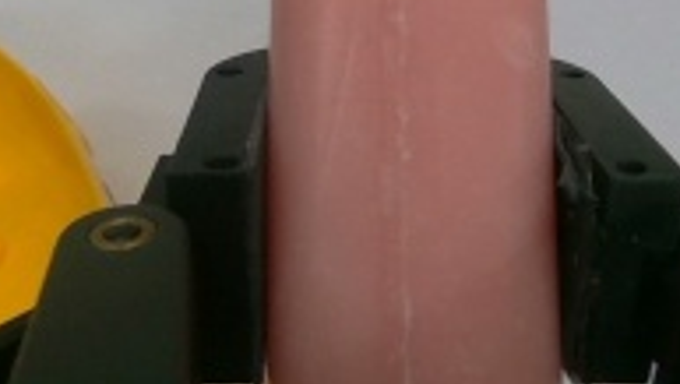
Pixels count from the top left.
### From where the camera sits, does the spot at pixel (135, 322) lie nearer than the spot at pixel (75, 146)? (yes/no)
yes

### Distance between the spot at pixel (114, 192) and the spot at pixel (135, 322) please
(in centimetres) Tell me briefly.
roughly 15.9 cm

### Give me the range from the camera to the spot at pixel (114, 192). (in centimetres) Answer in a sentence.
I'd estimate 21.5 cm.

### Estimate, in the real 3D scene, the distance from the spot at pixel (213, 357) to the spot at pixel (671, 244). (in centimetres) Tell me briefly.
Close to 4.8 cm.

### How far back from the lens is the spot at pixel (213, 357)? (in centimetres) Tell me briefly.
About 8.2 cm from the camera.

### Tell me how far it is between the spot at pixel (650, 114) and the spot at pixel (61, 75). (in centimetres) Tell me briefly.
Somewhere around 17.4 cm.

